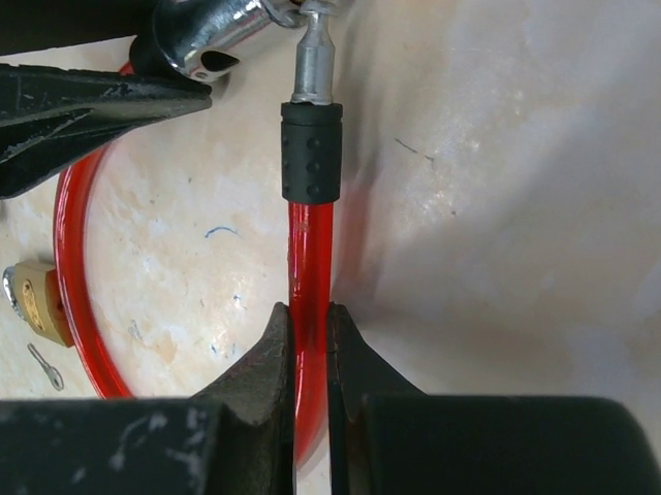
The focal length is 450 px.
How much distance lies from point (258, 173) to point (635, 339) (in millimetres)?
118

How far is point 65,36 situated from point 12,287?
199 mm

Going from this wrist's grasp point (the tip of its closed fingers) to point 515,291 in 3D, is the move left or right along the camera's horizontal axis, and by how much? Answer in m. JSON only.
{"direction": "right", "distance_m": 0.052}

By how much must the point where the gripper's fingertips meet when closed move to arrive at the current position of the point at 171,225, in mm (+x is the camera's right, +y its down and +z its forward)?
(-63, -31, 40)

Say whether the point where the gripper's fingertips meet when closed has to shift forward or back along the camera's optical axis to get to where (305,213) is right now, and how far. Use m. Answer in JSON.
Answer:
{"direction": "back", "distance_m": 0.025}

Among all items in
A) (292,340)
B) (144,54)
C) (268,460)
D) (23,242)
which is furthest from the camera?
(23,242)

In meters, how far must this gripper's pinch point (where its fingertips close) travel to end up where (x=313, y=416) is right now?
0.039

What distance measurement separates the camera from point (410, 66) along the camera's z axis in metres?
0.114

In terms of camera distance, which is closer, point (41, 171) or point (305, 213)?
point (305, 213)

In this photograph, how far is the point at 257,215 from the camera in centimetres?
15.9

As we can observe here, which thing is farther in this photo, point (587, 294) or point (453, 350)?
point (453, 350)

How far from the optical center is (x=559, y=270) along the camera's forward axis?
10.9 centimetres

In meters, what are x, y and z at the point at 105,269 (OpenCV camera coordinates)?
(-0.117, 0.012, 0.232)

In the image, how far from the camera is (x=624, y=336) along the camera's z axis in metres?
0.105

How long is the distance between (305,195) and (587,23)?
7.3 centimetres

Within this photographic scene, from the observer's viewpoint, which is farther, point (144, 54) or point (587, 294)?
point (144, 54)

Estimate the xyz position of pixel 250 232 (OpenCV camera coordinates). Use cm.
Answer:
(-2.9, -0.5, 16.4)

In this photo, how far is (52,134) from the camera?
0.124 metres

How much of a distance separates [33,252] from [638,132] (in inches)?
12.18

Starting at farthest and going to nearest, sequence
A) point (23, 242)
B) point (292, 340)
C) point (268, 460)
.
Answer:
point (23, 242) → point (292, 340) → point (268, 460)

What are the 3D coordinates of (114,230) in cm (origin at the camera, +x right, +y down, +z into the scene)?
(-10.5, -0.8, 21.5)

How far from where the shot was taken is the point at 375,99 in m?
0.121

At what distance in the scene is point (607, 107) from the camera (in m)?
0.093

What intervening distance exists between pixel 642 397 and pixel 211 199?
0.484 ft

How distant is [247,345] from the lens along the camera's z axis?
18.6 cm

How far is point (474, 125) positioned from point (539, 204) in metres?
0.025

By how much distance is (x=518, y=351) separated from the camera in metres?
0.121
